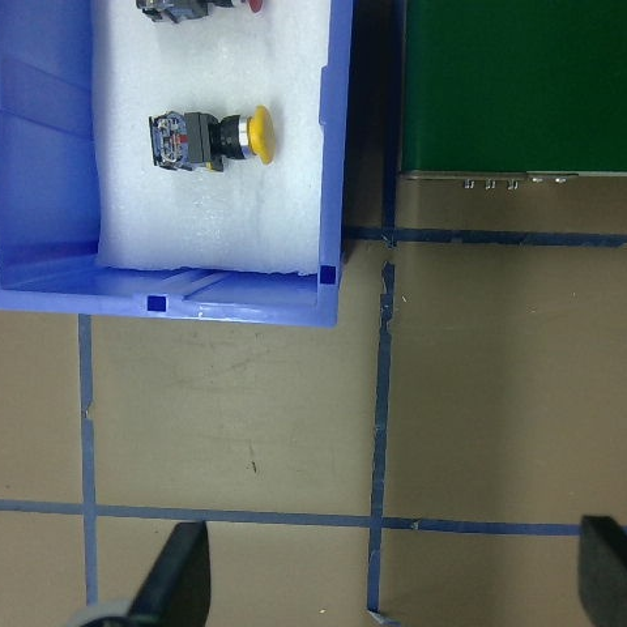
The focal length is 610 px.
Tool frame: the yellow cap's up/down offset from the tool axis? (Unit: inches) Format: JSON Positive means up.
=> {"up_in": 6.0}
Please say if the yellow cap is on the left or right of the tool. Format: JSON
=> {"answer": "left"}
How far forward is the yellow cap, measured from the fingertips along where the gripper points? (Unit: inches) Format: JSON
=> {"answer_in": 10.3}
